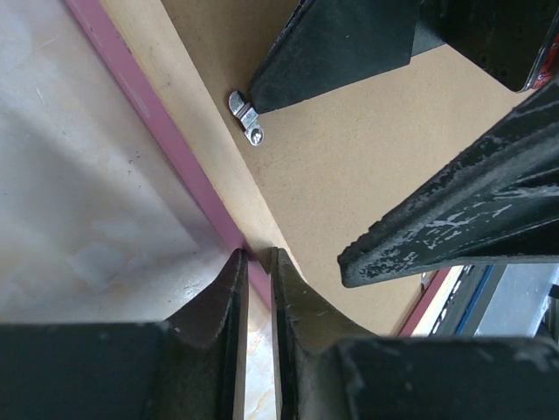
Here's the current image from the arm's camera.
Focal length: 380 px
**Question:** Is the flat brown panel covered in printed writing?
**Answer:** No, it looks plain.

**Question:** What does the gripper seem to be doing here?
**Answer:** It seems to be gripping or working at the edge of a brown panel with a pale and pink border.

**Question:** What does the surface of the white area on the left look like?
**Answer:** It looks glossy and pale, with soft, cloudy grey shading.

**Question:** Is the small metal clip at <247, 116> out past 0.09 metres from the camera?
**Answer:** yep

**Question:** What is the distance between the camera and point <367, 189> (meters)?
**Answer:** 0.211 metres

